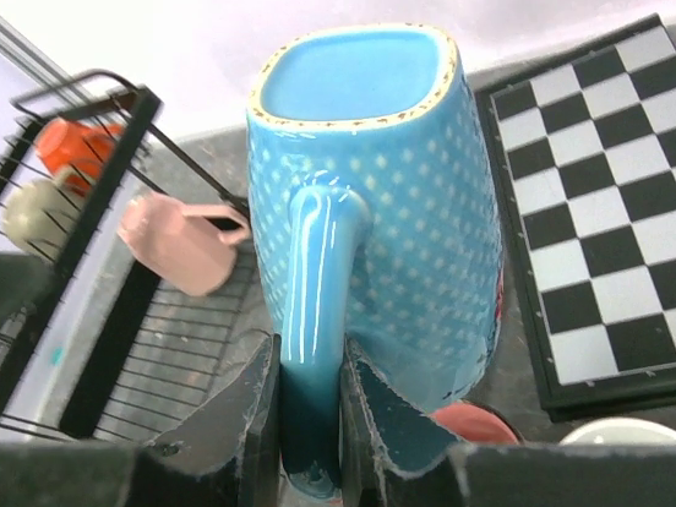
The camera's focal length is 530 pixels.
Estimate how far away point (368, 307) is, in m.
0.14
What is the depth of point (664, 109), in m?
0.40
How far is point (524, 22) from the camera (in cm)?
54.0
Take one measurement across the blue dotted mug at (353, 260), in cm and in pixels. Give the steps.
Physical size ≈ 6.6 cm
Edges: (260, 273), (500, 242)
Size in the image = √((500 - 260)² + (273 - 242)²) = 242 px
